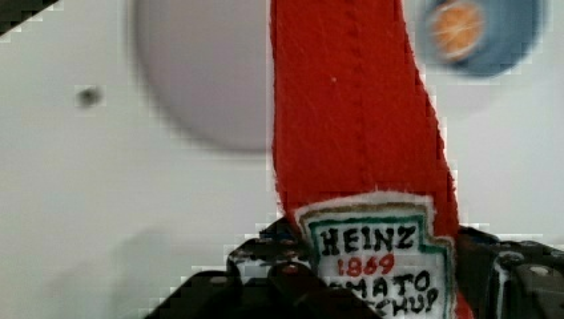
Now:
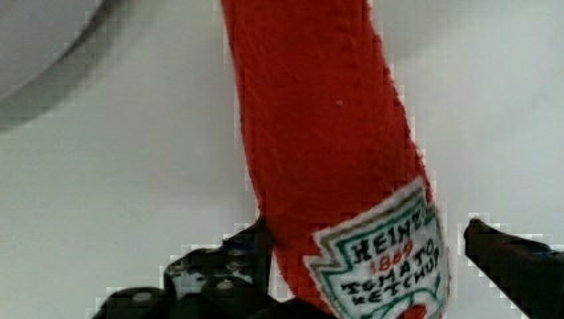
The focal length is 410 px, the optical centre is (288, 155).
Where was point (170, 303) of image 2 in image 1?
on the gripper
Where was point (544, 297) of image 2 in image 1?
on the gripper
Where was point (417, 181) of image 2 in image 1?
moved
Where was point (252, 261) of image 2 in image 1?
on the gripper
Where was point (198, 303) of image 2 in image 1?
on the gripper
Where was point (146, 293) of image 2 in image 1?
on the gripper
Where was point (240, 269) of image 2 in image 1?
on the gripper
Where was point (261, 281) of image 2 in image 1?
on the gripper
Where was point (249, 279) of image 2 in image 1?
on the gripper
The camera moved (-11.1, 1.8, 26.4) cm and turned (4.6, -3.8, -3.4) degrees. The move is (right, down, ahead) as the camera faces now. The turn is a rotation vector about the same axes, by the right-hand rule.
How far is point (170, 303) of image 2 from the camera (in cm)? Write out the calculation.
Same point in image 1: it moves with the camera, so can't triangulate
Depth: about 9.9 cm
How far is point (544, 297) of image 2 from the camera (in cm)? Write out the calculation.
Same point in image 1: it moves with the camera, so can't triangulate
Depth: about 12.1 cm
